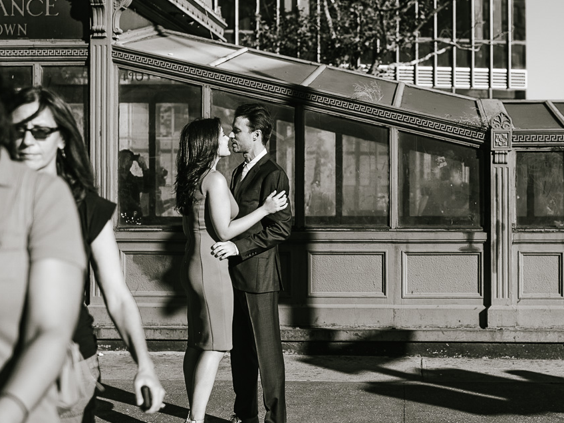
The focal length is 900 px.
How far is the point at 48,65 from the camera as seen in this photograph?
335 inches

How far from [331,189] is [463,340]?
183 centimetres

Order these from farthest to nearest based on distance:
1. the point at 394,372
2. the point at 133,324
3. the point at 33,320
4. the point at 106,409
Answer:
1. the point at 394,372
2. the point at 106,409
3. the point at 133,324
4. the point at 33,320

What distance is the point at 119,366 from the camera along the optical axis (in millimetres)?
7868

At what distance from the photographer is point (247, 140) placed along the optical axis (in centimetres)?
538

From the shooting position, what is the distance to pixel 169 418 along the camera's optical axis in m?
6.16

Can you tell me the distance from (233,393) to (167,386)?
54cm

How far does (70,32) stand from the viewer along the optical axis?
8517 mm

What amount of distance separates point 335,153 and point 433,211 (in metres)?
1.06

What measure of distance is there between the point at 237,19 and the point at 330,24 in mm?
7128

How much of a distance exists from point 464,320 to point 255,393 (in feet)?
10.4

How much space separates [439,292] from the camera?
8.20 m

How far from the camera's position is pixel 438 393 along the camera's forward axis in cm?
674

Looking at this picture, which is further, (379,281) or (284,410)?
(379,281)

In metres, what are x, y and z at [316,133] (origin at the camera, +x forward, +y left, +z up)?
(8.37, -0.33, 0.73)

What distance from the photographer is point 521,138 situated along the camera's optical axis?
811 centimetres

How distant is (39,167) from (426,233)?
18.3ft

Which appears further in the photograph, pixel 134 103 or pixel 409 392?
pixel 134 103

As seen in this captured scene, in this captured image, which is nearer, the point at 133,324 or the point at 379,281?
the point at 133,324

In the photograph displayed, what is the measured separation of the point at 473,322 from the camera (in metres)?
8.14

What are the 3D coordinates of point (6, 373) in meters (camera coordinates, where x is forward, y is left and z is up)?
(2.04, 0.59, -0.35)

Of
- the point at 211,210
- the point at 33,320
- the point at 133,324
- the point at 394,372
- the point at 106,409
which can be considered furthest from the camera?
the point at 394,372

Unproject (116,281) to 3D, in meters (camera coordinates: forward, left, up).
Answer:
(2.92, 0.52, -0.22)
